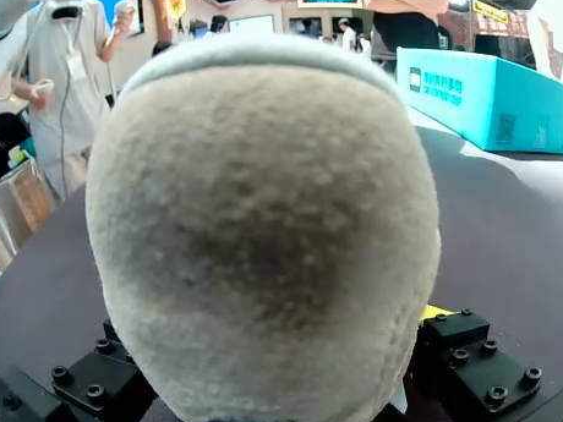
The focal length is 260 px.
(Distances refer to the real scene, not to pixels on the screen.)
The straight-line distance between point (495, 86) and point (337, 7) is 664.1 cm.
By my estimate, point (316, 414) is 4.4 cm from the camera.
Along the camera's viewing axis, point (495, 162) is 25.1 cm out.
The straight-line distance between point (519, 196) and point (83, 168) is 127.0 cm.
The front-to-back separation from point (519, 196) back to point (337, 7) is 454.5 cm.
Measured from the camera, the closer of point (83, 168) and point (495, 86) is point (495, 86).
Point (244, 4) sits 491.3 cm from the camera.
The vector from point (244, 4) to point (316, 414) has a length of 722.7 cm.
